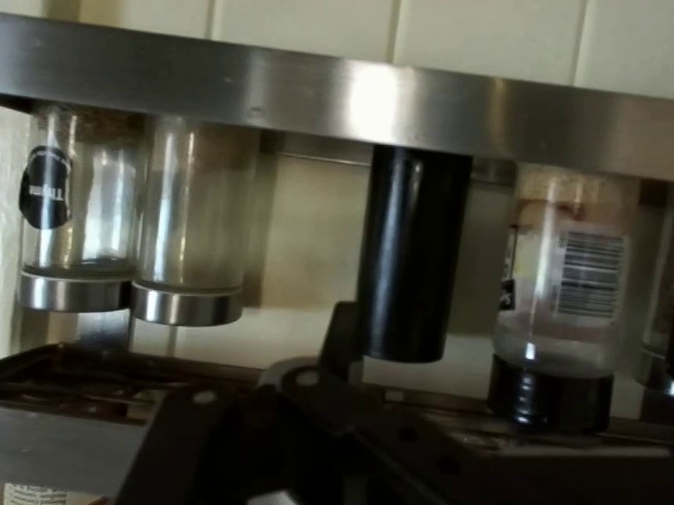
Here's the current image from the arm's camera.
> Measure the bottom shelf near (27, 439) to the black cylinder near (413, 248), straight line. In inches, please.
Around 5.7 in, point to point.
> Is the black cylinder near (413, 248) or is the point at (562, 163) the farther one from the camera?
The black cylinder near (413, 248) is the farther one.
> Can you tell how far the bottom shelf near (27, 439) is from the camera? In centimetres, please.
Somewhere near 20.0 cm.
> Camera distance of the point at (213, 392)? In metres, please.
Somewhere near 0.111 m.
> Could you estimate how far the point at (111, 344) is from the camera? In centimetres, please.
28.5 cm, roughly.
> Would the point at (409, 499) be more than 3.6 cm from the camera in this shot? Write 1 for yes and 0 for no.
1
